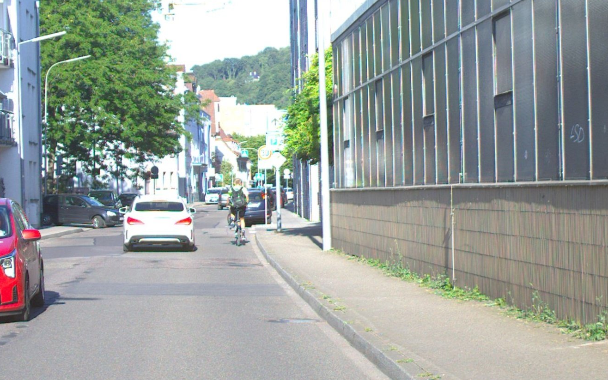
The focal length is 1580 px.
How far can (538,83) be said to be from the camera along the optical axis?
16346mm

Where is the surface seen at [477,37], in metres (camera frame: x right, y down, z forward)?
(2.19, -1.90, 19.94)

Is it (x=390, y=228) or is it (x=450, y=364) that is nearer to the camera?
(x=450, y=364)

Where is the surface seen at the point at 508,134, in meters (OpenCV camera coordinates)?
(2.33, -0.63, 18.07)

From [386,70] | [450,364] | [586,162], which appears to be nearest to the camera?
[450,364]

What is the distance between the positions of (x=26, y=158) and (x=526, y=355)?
48.2 meters

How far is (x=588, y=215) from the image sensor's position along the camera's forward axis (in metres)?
14.1

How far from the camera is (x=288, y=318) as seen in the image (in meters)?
19.7

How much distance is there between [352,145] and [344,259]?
3308mm

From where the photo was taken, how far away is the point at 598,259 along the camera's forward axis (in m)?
13.9

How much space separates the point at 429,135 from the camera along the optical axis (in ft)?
78.9

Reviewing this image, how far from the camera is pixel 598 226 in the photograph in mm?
13932

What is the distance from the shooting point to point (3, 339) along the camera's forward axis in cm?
1598

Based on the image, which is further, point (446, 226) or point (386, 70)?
point (386, 70)

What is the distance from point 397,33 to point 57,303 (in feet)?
28.8

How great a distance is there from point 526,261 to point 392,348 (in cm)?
297

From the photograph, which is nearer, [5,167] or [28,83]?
[5,167]

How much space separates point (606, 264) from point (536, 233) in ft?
8.90

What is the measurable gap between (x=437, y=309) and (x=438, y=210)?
4.07m

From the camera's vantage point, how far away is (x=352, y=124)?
34009 mm

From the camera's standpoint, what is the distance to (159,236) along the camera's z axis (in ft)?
126

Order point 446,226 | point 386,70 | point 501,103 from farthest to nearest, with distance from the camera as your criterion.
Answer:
1. point 386,70
2. point 446,226
3. point 501,103

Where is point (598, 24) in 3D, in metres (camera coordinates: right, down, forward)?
(2.61, -1.45, 14.05)
